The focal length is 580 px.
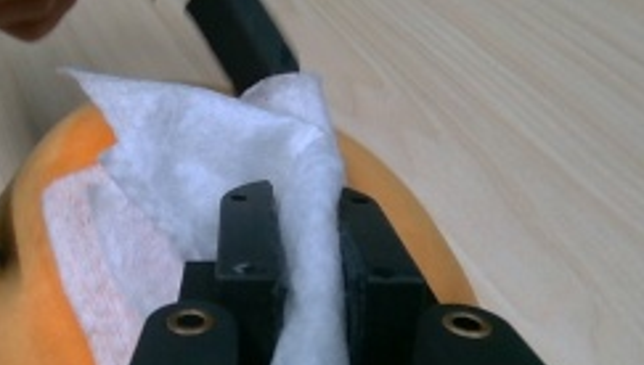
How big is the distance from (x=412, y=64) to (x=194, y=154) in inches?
8.35

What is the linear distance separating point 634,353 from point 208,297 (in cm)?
17.2

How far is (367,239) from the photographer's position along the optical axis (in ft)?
0.27

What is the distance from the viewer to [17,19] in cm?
17.5

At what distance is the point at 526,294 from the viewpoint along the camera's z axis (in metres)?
0.21

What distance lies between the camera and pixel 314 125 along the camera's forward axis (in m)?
0.10

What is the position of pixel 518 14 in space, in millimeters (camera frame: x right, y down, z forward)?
(100, -88, 319)

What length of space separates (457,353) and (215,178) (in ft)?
0.16

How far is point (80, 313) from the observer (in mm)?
87

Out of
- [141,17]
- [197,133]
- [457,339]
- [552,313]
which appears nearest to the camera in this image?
[457,339]

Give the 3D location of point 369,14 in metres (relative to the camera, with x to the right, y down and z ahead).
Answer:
(0.024, -0.090, 0.318)

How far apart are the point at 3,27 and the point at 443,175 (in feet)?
0.57

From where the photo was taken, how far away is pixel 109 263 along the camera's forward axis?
0.299 ft

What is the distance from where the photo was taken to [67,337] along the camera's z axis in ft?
0.28

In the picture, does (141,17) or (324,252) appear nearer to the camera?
(324,252)

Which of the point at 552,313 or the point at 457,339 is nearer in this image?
the point at 457,339

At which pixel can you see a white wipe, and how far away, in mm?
(205,152), 96 mm

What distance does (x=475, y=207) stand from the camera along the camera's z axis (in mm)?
235
